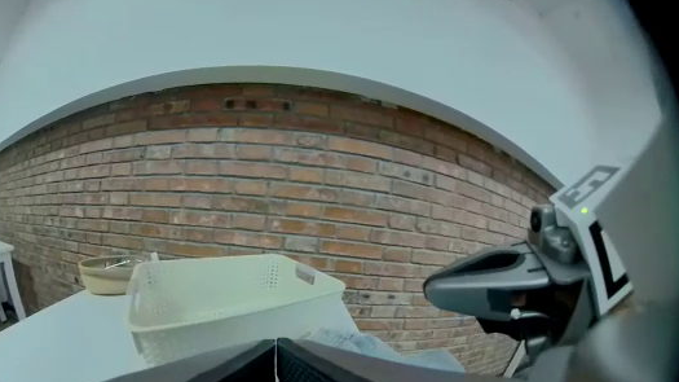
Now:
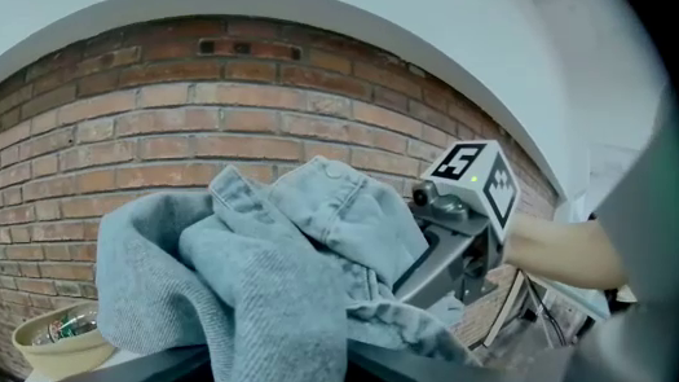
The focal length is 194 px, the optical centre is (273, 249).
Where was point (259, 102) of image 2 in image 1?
[260, 141]
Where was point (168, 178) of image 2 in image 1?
[201, 186]
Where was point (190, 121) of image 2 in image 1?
[217, 152]
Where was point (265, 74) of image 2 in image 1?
[265, 122]
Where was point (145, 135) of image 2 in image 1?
[190, 159]
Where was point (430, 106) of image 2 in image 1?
[402, 133]
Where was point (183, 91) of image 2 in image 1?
[214, 133]
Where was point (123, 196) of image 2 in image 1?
[172, 195]
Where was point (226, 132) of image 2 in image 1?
[239, 160]
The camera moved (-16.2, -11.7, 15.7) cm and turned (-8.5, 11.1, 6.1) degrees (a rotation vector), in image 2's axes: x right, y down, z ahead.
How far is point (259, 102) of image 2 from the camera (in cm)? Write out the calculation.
Match in image 1: (260, 141)
Lens distortion: too large to triangulate
Depth ≈ 35.9 cm
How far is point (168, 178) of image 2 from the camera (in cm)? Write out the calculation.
Match in image 1: (201, 186)
Lens distortion: too large to triangulate
Depth ≈ 38.1 cm
